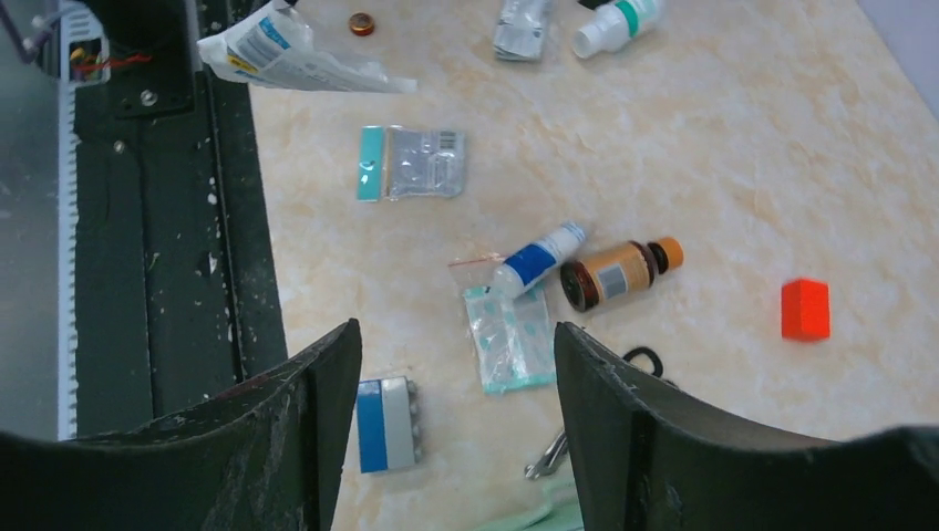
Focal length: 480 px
Report the distance the teal-strip zip bag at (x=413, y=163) lies ahead of the fingertips along the gripper's heading. Give it in inches.
Answer:
About 10.9 inches
Report the distance the orange-red block at (x=804, y=309) lies ahead of the fingertips along the gripper's heading. Give it in inches.
Answer:
About 6.0 inches
Report the distance the crinkled white sterile pouch lies ahead of the fingertips along the gripper's heading. Give it in inches.
Answer:
About 6.5 inches
Report the distance the blue-white tube lies ahead of the fingertips along the gripper's heading. Give it in inches.
Answer:
About 7.0 inches
Report the distance the blue block at (x=389, y=425) lies ahead of the fingertips along the gripper's heading. Give it in inches.
Answer:
About 2.2 inches
Report the distance the amber bottle lies ahead of the fingertips along the gripper's heading. Give it in inches.
Answer:
About 6.4 inches
